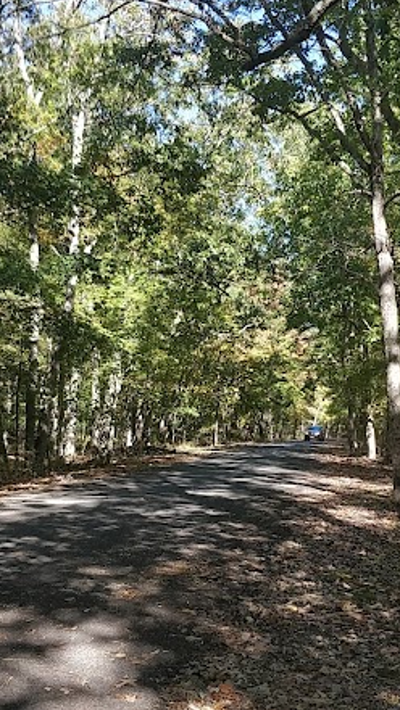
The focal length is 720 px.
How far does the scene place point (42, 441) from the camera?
1750 centimetres

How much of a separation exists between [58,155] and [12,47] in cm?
264

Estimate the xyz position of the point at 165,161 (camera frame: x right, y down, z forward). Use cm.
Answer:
(-64, -358, 1357)

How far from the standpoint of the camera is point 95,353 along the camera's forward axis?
19.3 m

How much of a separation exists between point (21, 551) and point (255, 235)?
58.8 feet

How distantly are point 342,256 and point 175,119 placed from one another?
15.0 ft

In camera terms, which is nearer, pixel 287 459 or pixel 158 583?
pixel 158 583

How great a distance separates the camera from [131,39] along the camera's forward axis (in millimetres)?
11904

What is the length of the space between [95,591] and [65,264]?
11039 millimetres

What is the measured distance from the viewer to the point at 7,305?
621 inches

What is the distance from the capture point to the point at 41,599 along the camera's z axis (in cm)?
626

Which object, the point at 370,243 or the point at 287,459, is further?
the point at 287,459

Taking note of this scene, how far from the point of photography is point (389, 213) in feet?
66.1

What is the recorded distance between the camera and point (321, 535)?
9.71 meters

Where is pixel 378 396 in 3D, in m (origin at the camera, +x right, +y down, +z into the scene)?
(6.47, 1.53, 26.22)

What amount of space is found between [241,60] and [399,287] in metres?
9.94

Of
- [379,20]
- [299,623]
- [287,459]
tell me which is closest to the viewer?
[299,623]

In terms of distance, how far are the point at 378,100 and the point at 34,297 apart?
26.8 feet

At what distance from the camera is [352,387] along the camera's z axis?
23.4 m

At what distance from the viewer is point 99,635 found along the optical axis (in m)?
5.60

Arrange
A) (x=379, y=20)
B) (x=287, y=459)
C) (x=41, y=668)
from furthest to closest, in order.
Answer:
(x=287, y=459) > (x=379, y=20) > (x=41, y=668)

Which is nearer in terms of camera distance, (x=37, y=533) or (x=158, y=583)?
(x=158, y=583)

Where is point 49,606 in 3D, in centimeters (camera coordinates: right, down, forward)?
(-129, 215, 612)
